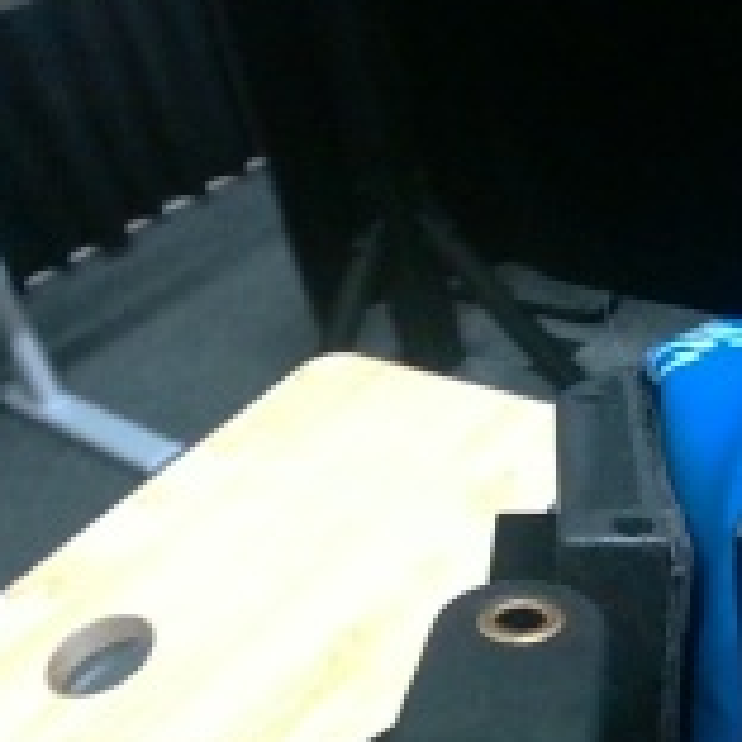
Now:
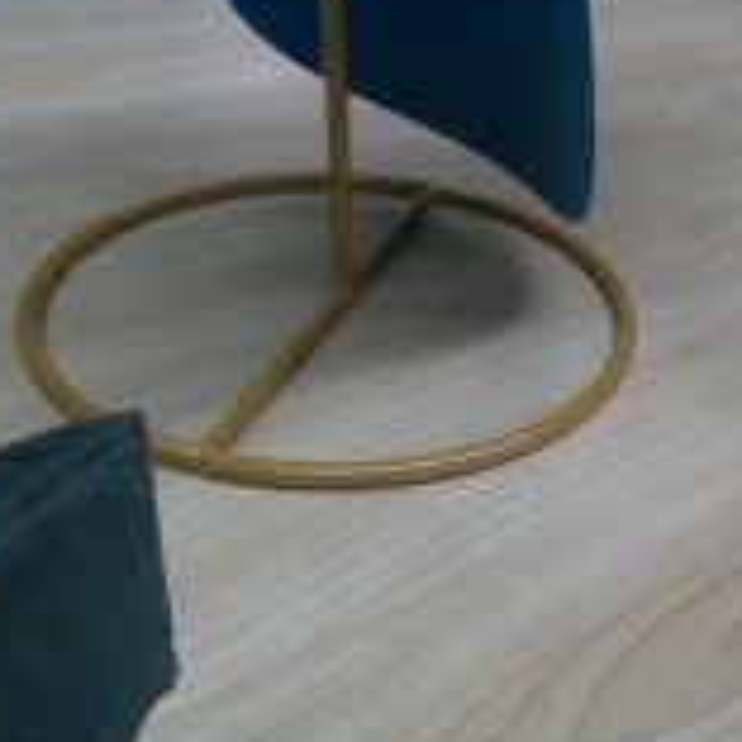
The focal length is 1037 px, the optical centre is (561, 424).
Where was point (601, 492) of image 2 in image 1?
out of view
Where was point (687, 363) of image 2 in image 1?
out of view
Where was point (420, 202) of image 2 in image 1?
out of view
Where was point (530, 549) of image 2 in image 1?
out of view
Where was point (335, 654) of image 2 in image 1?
out of view
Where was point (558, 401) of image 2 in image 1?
out of view
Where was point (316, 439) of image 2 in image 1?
out of view
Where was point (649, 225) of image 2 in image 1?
out of view
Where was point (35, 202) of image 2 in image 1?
out of view
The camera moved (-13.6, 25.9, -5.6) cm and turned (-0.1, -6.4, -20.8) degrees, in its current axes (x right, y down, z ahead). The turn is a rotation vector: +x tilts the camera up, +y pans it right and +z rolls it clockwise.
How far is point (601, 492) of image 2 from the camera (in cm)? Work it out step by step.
Match in image 1: out of view, so can't triangulate
Depth ~ 23.1 cm
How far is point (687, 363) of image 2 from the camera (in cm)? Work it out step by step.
Match in image 1: out of view, so can't triangulate
Depth ~ 27.9 cm
